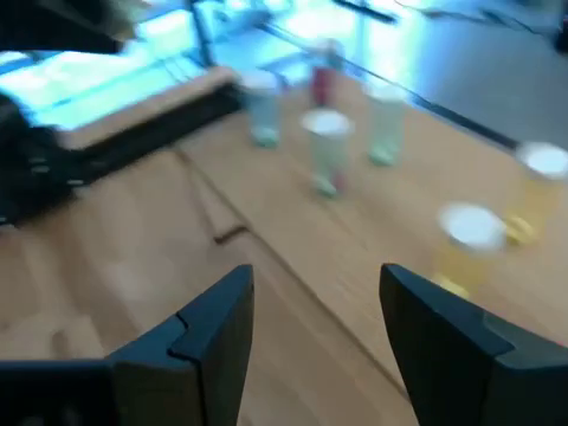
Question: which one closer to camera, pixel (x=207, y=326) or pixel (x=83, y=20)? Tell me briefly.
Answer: Should be pixel (x=207, y=326).

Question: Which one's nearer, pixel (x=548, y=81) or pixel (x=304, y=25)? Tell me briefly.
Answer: Pixel (x=548, y=81), it seems.

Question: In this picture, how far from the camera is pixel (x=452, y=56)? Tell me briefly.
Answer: Pixel (x=452, y=56) sits about 244 centimetres away.

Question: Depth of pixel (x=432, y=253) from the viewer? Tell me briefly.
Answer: Pixel (x=432, y=253) sits about 25 centimetres away.

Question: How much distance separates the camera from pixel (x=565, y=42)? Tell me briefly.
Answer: Looks like 226 centimetres.

